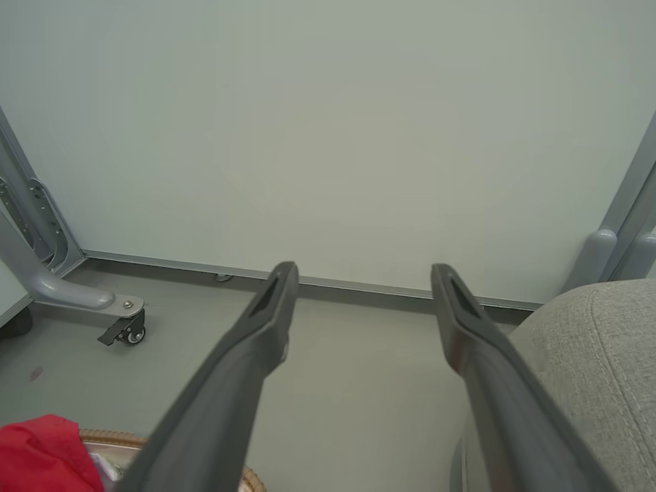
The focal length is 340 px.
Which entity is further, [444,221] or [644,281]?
[444,221]

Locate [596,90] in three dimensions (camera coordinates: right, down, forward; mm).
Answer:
(314, -182, 359)

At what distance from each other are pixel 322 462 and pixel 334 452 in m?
0.019

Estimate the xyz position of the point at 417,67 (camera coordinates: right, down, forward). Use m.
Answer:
(0.107, -0.214, 0.391)

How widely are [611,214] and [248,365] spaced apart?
0.552 metres

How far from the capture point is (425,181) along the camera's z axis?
47.1 centimetres

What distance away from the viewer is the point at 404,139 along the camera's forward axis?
0.443 metres

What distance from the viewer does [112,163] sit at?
0.575 metres

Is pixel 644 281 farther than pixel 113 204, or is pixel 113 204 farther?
pixel 113 204

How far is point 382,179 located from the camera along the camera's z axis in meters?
0.483

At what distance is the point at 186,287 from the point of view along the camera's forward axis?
73.3cm

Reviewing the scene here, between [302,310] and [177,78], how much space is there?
43.9 cm

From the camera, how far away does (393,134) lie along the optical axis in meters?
0.443

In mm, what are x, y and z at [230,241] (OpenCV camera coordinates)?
(-175, -8, 620)

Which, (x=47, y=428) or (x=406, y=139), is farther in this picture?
(x=406, y=139)

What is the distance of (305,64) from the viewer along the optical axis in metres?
0.418

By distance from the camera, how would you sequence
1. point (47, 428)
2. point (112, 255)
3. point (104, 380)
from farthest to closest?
point (112, 255) → point (104, 380) → point (47, 428)

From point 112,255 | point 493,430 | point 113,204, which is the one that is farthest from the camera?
point 112,255

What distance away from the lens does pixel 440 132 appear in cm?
42.7

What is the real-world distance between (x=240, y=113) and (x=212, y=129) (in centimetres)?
5.4

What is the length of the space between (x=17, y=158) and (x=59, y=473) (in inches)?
21.63

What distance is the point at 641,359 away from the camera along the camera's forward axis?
176 millimetres

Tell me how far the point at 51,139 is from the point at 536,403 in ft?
2.449
